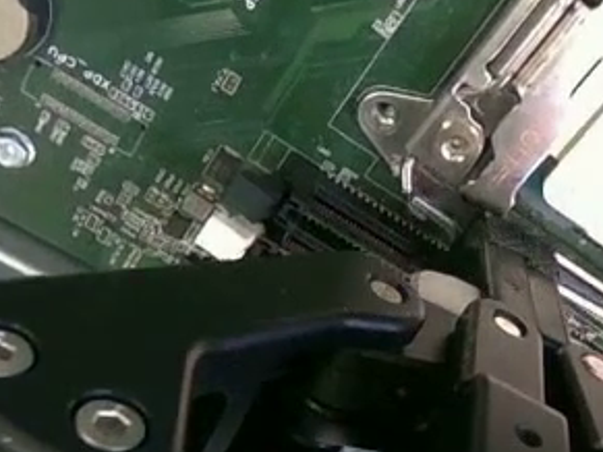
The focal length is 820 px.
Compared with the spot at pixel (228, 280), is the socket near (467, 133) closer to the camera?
no

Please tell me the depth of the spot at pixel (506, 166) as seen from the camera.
5.7 in or so.

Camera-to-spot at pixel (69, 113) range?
About 6.4 in.

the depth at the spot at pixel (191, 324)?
Looks like 3.7 in.

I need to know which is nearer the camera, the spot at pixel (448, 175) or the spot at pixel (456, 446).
That's the spot at pixel (456, 446).

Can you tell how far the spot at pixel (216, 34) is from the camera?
The depth is 5.9 in.

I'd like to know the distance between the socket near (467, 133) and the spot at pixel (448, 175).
roughly 0.4 in

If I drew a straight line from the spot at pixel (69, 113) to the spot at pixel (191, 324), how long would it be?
It's about 3.2 in.

